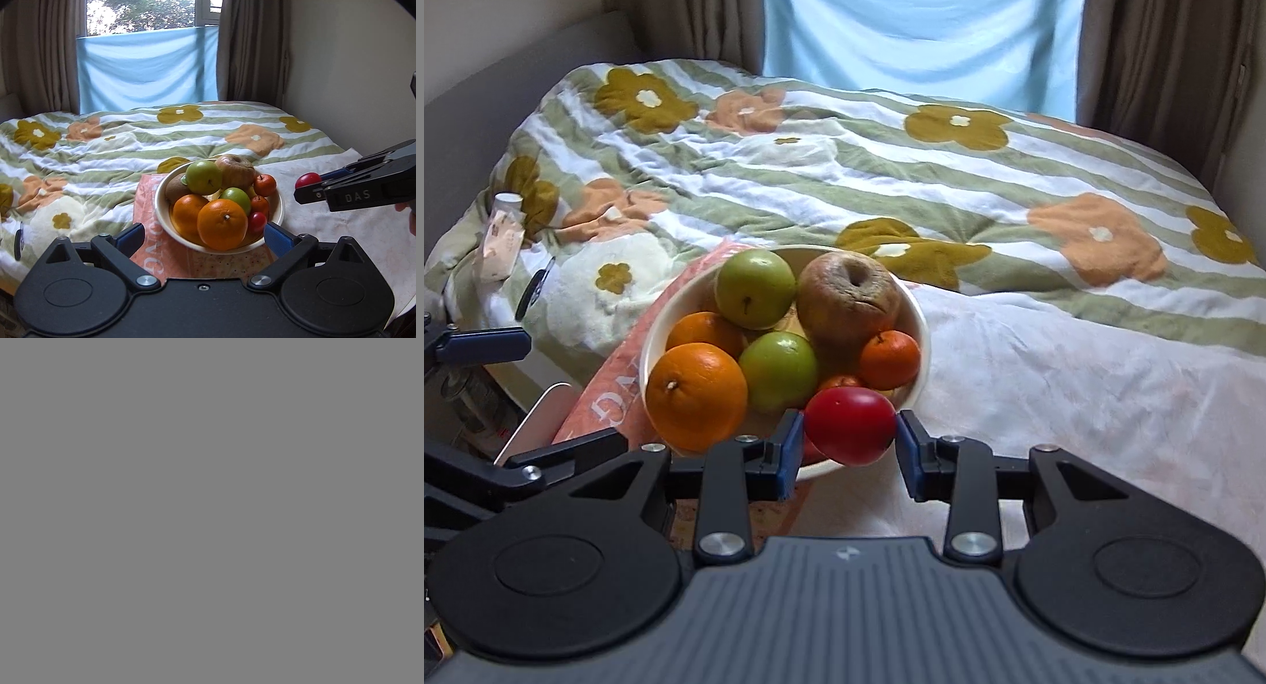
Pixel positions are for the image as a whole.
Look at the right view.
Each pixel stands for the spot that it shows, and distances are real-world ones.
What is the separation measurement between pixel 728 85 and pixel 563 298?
943mm

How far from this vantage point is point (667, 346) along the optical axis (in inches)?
10.80

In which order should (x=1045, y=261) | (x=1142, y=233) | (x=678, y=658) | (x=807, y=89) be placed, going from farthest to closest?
(x=807, y=89) → (x=1142, y=233) → (x=1045, y=261) → (x=678, y=658)

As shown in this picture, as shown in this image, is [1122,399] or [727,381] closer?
[727,381]

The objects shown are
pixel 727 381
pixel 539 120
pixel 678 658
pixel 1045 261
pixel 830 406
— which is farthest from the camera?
pixel 539 120

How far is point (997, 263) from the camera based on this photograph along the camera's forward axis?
62.5cm

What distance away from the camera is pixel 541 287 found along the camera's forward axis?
654 mm

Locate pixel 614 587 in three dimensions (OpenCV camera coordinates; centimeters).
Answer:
(-3.1, 3.3, 4.4)

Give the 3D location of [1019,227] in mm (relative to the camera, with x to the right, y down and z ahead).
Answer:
(312, -202, 707)

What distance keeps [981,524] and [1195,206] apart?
3.798 feet

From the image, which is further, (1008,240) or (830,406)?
(1008,240)

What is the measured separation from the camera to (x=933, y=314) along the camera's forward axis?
0.341 metres

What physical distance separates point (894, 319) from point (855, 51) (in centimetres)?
141.1

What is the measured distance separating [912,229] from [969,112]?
52.0 centimetres

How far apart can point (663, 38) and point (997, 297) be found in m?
1.493

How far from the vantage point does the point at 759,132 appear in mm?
1021

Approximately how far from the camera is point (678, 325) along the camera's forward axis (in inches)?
10.89

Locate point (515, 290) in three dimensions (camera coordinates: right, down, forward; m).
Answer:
(-0.660, -0.093, 0.667)

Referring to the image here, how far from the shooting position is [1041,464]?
0.276 feet

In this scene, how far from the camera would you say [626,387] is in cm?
29.9

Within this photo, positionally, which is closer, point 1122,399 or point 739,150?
point 1122,399

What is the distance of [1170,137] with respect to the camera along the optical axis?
0.967 m

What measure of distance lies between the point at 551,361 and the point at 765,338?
56.9 cm
